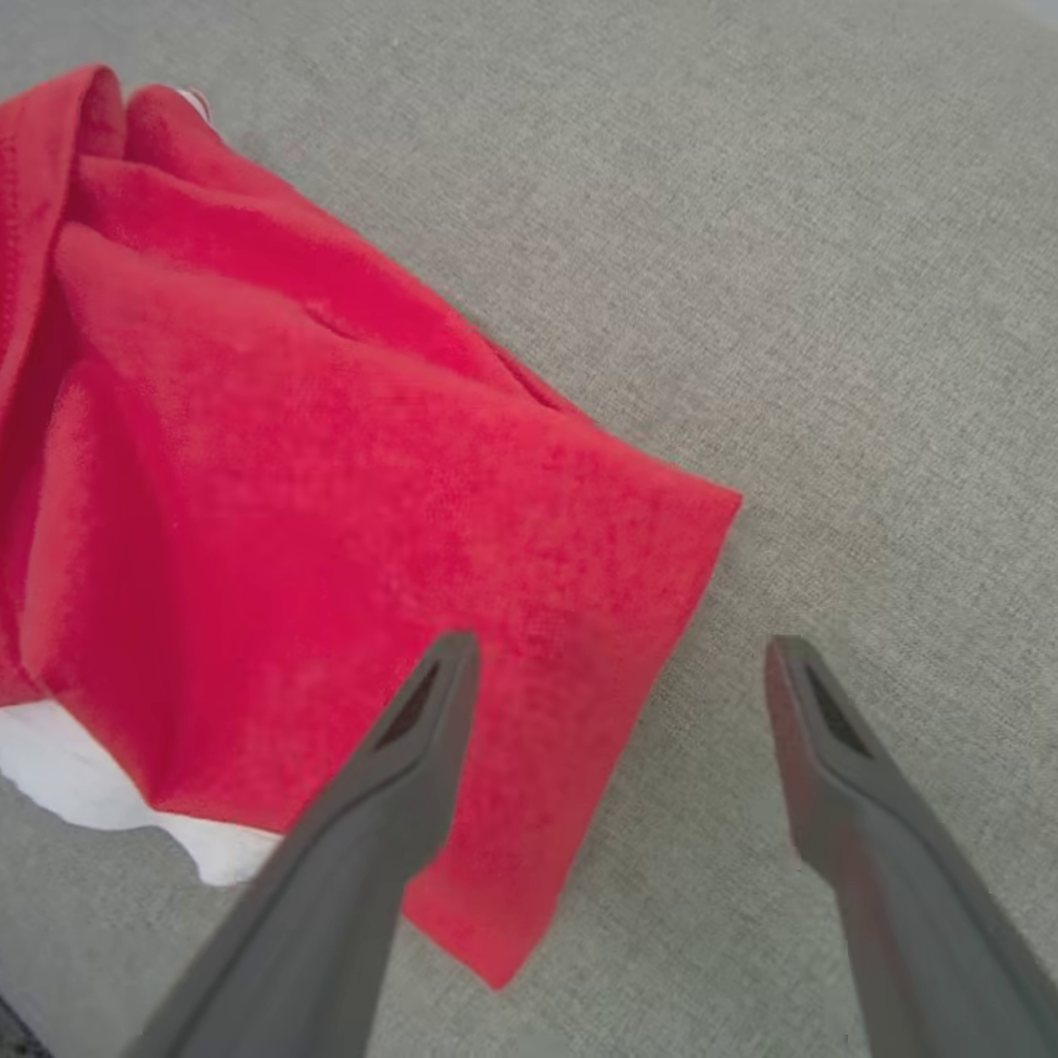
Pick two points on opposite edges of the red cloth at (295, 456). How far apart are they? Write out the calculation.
Actual size ≈ 12.4 cm
Opposite edges: (95, 737), (419, 284)
Size in pixels = √((419 − 95)² + (737 − 284)²) = 557 px
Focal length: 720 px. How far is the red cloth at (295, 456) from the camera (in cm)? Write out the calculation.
Distance from the camera = focal length × actual size ÷ size in pixels = 720 × 12.4 ÷ 557 = 16.0 cm
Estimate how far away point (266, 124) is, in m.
0.245
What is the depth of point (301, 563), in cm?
16.4
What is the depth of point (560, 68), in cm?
24.9
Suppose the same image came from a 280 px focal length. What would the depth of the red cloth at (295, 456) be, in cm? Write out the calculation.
Distance from the camera = focal length × actual size ÷ size in pixels = 280 × 12.4 ÷ 557 = 6.2 cm
